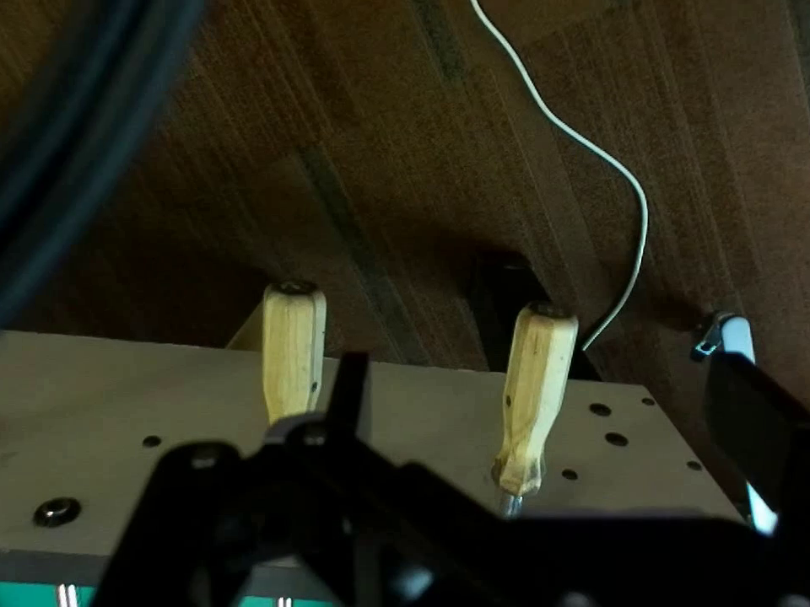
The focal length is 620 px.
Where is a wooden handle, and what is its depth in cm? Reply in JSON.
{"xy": [546, 327], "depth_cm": 35.0}
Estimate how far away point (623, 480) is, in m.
0.514
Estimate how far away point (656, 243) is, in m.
1.238
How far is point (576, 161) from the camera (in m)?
1.169
